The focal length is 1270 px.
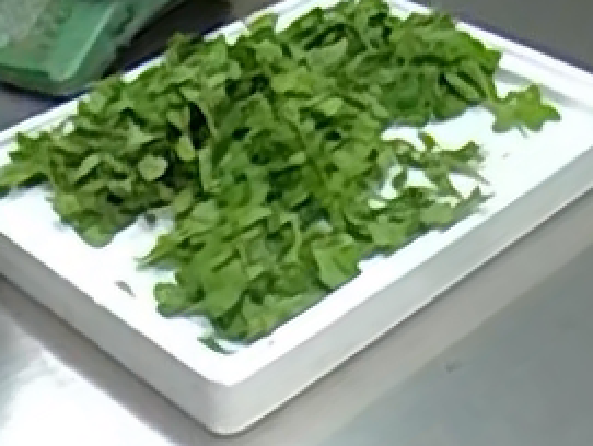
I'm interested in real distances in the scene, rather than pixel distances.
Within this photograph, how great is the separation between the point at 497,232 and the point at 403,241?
7.9 centimetres

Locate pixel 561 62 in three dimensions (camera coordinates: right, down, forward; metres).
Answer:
(0.239, -0.145, 1.167)

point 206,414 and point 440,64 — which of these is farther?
point 440,64

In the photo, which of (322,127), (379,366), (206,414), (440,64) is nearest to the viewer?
(206,414)

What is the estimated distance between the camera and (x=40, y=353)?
3.026 ft

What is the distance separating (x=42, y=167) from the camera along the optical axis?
1.042m

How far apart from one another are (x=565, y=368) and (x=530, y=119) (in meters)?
0.299

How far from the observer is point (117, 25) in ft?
3.993

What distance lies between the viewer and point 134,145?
3.297ft

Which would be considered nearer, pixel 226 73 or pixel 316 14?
pixel 226 73

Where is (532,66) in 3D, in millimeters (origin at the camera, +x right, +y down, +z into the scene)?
(213, -141, 1163)

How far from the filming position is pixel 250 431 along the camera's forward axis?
2.850 feet

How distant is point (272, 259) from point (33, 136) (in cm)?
26.2

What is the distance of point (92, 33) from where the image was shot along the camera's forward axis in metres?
1.205

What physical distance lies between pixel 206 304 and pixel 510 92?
15.78 inches

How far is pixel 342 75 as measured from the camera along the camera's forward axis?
3.818 ft

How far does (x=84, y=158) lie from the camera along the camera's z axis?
103.4cm

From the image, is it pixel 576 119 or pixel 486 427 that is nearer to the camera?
pixel 486 427

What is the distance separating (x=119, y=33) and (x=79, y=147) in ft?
0.732

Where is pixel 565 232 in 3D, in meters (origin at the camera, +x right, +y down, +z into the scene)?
(0.224, 0.008, 1.075)

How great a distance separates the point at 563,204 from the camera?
1.060 m

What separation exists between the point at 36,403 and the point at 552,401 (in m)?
0.362

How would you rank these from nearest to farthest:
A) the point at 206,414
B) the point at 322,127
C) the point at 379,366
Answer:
the point at 206,414 → the point at 379,366 → the point at 322,127
